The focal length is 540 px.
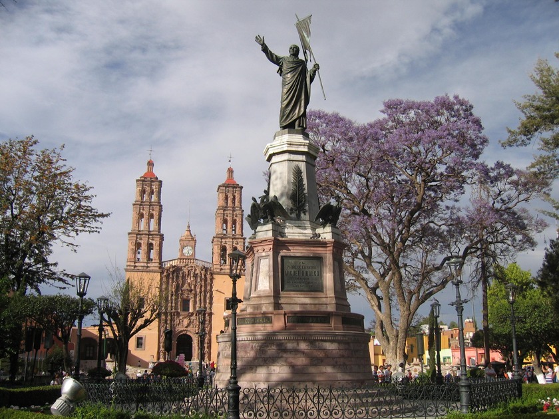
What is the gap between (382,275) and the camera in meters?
28.0

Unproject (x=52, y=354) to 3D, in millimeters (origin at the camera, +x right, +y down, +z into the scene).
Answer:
(-21110, 13484, 49906)

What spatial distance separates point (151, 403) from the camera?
442 inches

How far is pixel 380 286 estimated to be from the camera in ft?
90.7

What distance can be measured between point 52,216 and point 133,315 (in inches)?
308

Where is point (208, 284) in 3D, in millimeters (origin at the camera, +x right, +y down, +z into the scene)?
(-9278, 9800, 70125)

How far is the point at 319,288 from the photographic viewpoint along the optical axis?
13406mm

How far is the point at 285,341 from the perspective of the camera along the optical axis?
1206cm

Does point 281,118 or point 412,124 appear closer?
point 281,118

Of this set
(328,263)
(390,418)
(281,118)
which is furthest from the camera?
(281,118)

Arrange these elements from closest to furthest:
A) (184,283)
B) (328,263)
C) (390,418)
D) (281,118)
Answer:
1. (390,418)
2. (328,263)
3. (281,118)
4. (184,283)

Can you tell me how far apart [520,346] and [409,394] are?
104 ft

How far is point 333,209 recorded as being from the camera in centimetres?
1435

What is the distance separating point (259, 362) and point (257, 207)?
13.7 ft

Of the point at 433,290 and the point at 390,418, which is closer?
the point at 390,418

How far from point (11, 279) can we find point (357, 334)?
21846 mm

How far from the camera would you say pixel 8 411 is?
960 cm

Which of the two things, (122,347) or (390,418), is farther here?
(122,347)

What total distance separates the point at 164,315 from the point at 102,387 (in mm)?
55567

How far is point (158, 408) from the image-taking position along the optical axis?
1107cm

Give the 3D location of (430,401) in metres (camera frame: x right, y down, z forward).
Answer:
(3.35, 4.27, 11.91)

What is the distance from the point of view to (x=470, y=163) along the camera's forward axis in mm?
26281

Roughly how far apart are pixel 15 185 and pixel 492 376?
77.2 ft
